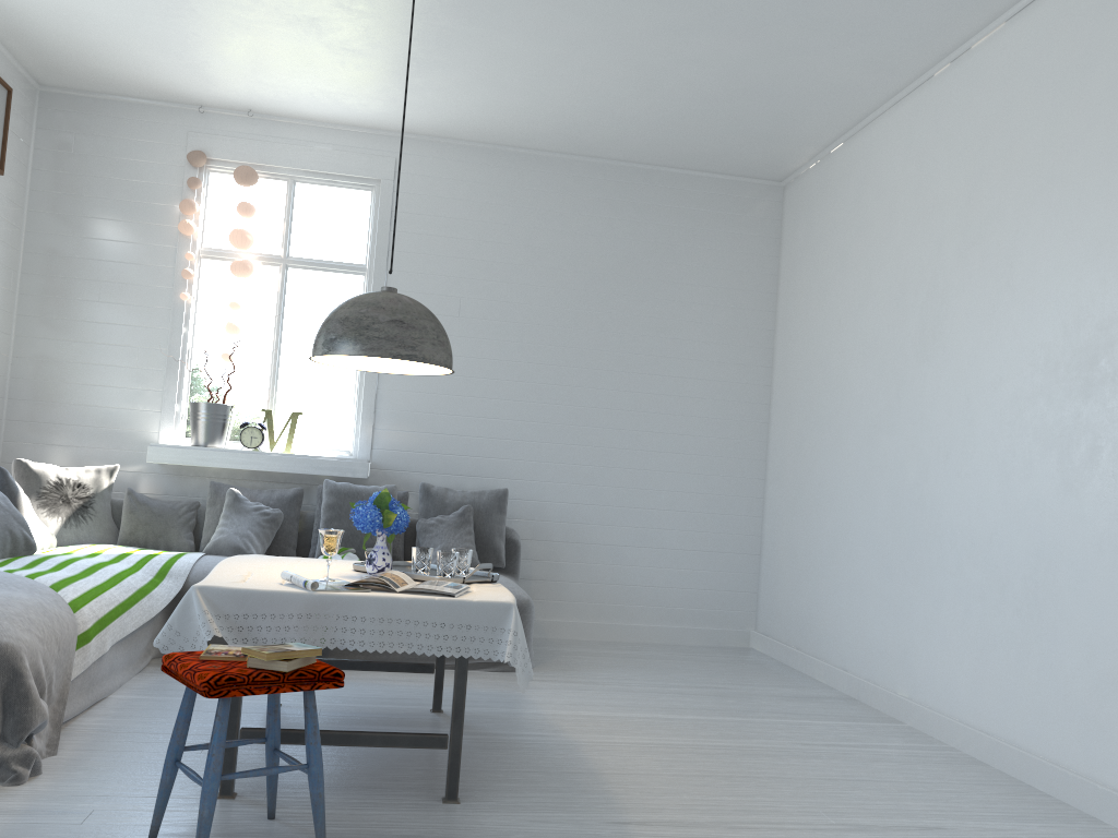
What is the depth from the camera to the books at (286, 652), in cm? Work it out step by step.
Edge pixels: (245, 654), (321, 649)
Physical size parallel to the image plane ≈ 22.5 cm
Size in pixels = √((321 − 245)² + (654 − 649)²) = 76 px
Focal length ≈ 970 px
Distance = focal length × physical size ÷ size in pixels = 970 × 22.5 ÷ 76 = 287.2 cm
